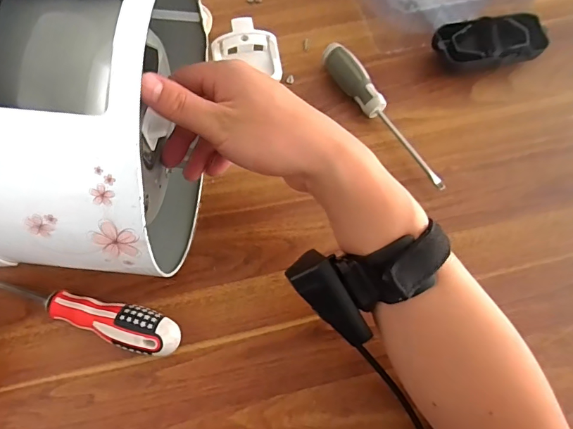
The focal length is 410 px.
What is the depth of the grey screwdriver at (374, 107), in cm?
41.0
